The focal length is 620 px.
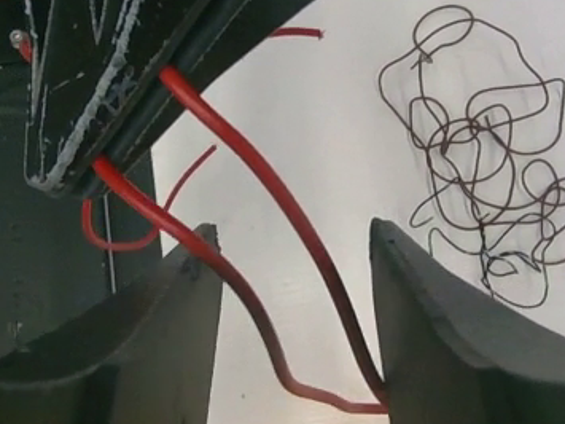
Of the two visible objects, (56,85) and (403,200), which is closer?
(56,85)

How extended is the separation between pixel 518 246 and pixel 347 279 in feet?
0.403

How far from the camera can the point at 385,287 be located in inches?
5.21

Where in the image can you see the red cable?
[282,195]

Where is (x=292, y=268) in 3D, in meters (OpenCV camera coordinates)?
(0.007, 0.038, 0.428)

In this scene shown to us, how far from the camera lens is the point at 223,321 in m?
0.423

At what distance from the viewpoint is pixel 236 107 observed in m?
0.449

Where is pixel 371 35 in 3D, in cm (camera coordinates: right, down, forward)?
(6.8, -13.4, 46.1)

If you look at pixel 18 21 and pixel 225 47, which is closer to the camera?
pixel 225 47

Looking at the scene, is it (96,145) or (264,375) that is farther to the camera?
(264,375)

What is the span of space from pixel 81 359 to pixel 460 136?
16.11 inches

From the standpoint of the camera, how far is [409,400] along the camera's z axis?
0.109 meters

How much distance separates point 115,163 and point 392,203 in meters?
0.330

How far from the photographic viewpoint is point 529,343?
0.078m

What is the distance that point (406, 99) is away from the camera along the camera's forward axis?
1.483ft

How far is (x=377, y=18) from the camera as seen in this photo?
464mm

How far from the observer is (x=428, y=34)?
46.2cm

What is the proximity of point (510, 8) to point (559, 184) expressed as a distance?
5.60 inches
